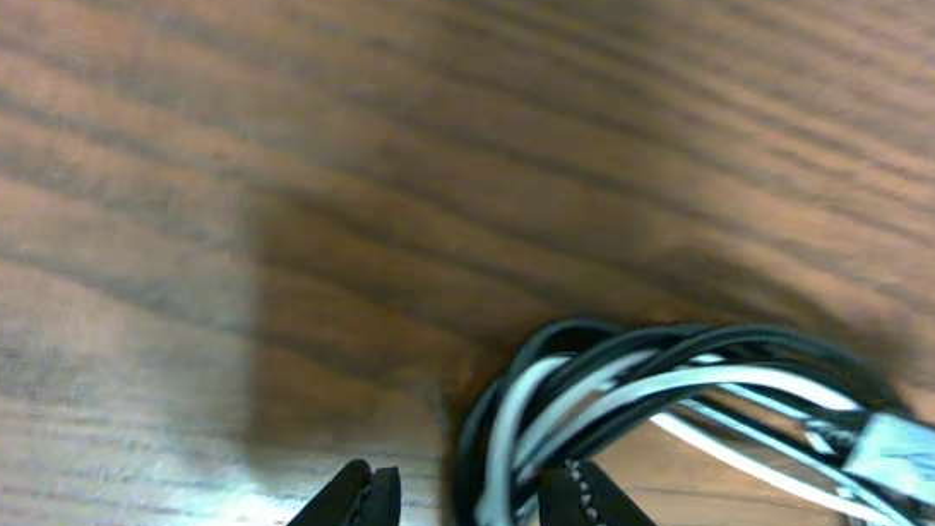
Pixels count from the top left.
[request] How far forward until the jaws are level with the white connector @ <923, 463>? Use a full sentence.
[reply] Measured along the approach axis, the fingertips are short of the white connector @ <923, 463> by 0.6 inches.
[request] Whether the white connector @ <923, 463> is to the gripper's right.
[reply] Yes
